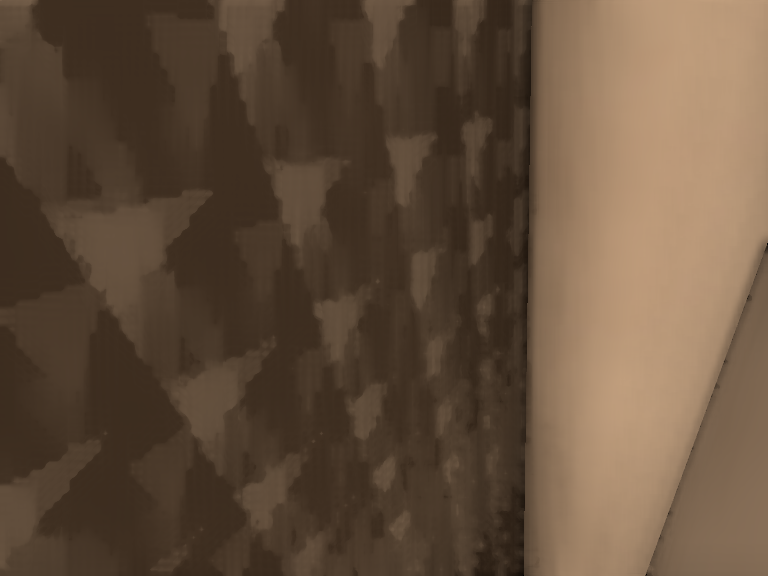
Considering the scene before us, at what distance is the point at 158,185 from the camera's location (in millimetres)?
72

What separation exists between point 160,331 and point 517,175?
0.182 metres

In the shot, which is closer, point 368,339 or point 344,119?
point 344,119

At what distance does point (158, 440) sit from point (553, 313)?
222 millimetres

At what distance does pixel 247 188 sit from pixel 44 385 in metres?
0.061

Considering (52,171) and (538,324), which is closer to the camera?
(52,171)

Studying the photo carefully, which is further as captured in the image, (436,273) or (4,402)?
(436,273)

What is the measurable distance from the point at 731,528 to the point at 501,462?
240mm

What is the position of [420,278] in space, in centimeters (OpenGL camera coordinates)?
(1.6, 0.4, -14.1)

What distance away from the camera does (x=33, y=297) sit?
6.2 cm

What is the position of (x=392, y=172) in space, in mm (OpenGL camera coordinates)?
(3, 43, -117)

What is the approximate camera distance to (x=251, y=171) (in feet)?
0.277

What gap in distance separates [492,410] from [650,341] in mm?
105

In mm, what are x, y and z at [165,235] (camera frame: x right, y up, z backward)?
(-52, 12, -75)

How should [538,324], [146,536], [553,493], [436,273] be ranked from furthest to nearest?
[553,493], [538,324], [436,273], [146,536]

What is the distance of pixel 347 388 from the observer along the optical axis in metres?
0.125

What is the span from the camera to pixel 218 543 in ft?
0.333

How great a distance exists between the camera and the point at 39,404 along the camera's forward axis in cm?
6.6

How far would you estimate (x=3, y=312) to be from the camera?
0.060 m

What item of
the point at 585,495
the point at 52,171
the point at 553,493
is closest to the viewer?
the point at 52,171

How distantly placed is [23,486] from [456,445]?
190 mm

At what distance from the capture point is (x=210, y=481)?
9.5 centimetres

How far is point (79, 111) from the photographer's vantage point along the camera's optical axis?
0.201 feet
